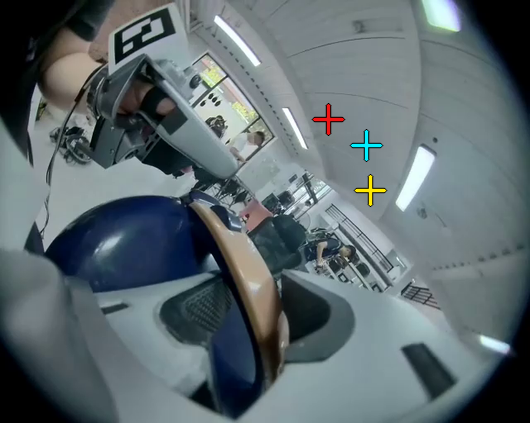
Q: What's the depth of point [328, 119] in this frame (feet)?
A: 5.8 ft
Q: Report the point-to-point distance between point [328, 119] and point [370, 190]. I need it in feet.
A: 5.6 ft
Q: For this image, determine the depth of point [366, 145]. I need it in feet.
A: 4.9 ft
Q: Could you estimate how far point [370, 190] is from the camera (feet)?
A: 7.0 ft
